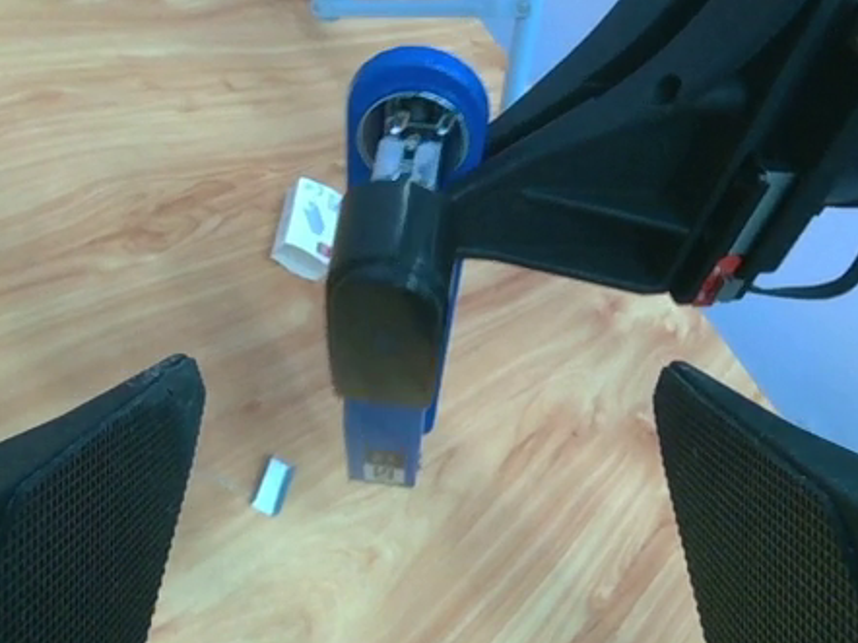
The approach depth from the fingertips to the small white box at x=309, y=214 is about 9.5 inches.
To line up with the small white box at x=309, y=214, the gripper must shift left.
